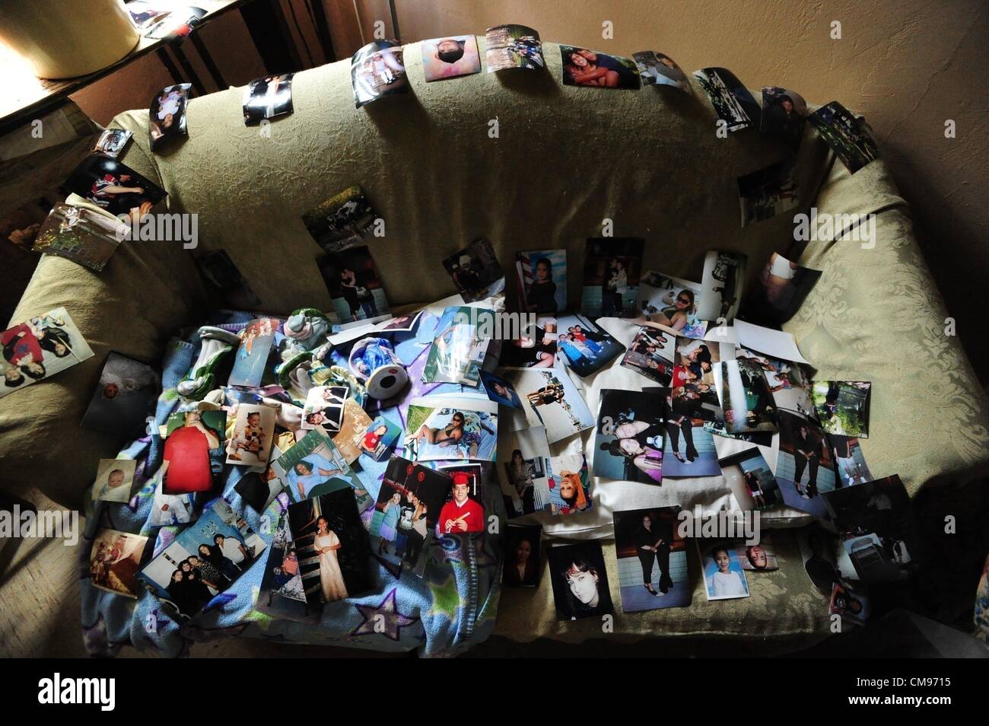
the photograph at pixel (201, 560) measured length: 14 cm.
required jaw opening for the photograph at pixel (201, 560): 9 cm.
